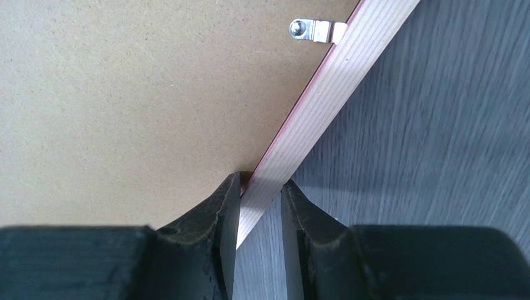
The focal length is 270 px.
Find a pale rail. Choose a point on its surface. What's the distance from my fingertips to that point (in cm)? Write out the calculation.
Where the fingertips would meet: at (260, 181), depth ≈ 14.9 cm
Pale rail: at (350, 59), depth ≈ 10.4 cm
Ahead = object depth - fingertip depth = 10.4 - 14.9 = -4.5 cm
Right of the fingertips ≈ 3.5 cm
Down from the fingertips ≈ -5.2 cm
Total distance = √(ahead² + right² + down²) = √((-4.5)² + 3.5² + (-5.2)²) = 7.7 cm
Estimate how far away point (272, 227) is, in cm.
7.9
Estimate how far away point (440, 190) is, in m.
0.142
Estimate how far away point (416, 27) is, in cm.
10.7
